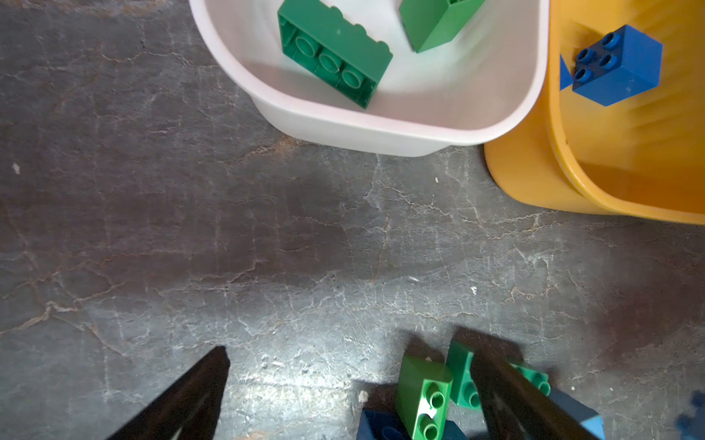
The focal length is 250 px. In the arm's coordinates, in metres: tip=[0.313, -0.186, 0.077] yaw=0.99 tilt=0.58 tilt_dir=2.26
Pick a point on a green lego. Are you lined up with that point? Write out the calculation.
Green lego: at (331, 46)
Spot straight below the gripper: (327, 311)
Error right in the picture ~ -0.003 m
Error up in the picture ~ 0.141 m
Picture right, in the arm's axes = (cos(yaw), sin(yaw)) = (cos(0.99), sin(0.99)) = (0.549, 0.836)
Picture up, in the arm's axes = (-sin(yaw), cos(yaw)) = (-0.836, 0.549)
Move = error right * picture right + error up * picture up = -0.003 * (0.549, 0.836) + 0.141 * (-0.836, 0.549) = (-0.120, 0.075) m
Goal = tip + move = (0.313, -0.186) + (-0.120, 0.075) = (0.193, -0.111) m
Distance to move = sqrt((-0.120)**2 + 0.075**2) = 0.142 m
Lined up (within 0.02 m)? 0.142 >= 0.02, so no
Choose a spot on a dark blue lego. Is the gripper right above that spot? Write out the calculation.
Dark blue lego: at (618, 66)
Spot straight below the gripper: (327, 311)
Error right in the picture ~ 0.203 m
Error up in the picture ~ 0.158 m
Picture right, in the arm's axes = (cos(yaw), sin(yaw)) = (cos(0.99), sin(0.99)) = (0.549, 0.836)
Picture up, in the arm's axes = (-sin(yaw), cos(yaw)) = (-0.836, 0.549)
Move = error right * picture right + error up * picture up = 0.203 * (0.549, 0.836) + 0.158 * (-0.836, 0.549) = (-0.021, 0.256) m
Goal = tip + move = (0.313, -0.186) + (-0.021, 0.256) = (0.292, 0.070) m
Distance to move = sqrt((-0.021)**2 + 0.256**2) = 0.257 m
Lined up (within 0.02 m)? 0.257 >= 0.02, so no
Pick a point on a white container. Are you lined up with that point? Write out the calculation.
White container: at (456, 94)
Spot straight below the gripper: (327, 311)
Error right in the picture ~ 0.088 m
Error up in the picture ~ 0.138 m
Picture right, in the arm's axes = (cos(yaw), sin(yaw)) = (cos(0.99), sin(0.99)) = (0.549, 0.836)
Picture up, in the arm's axes = (-sin(yaw), cos(yaw)) = (-0.836, 0.549)
Move = error right * picture right + error up * picture up = 0.088 * (0.549, 0.836) + 0.138 * (-0.836, 0.549) = (-0.067, 0.149) m
Goal = tip + move = (0.313, -0.186) + (-0.067, 0.149) = (0.246, -0.037) m
Distance to move = sqrt((-0.067)**2 + 0.149**2) = 0.163 m
Lined up (within 0.02 m)? 0.163 >= 0.02, so no
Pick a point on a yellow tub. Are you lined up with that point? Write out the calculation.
Yellow tub: at (591, 158)
Spot straight below the gripper: (327, 311)
Error right in the picture ~ 0.218 m
Error up in the picture ~ 0.106 m
Picture right, in the arm's axes = (cos(yaw), sin(yaw)) = (cos(0.99), sin(0.99)) = (0.549, 0.836)
Picture up, in the arm's axes = (-sin(yaw), cos(yaw)) = (-0.836, 0.549)
Move = error right * picture right + error up * picture up = 0.218 * (0.549, 0.836) + 0.106 * (-0.836, 0.549) = (0.031, 0.240) m
Goal = tip + move = (0.313, -0.186) + (0.031, 0.240) = (0.344, 0.054) m
Distance to move = sqrt(0.031**2 + 0.240**2) = 0.242 m
Lined up (within 0.02 m)? 0.242 >= 0.02, so no
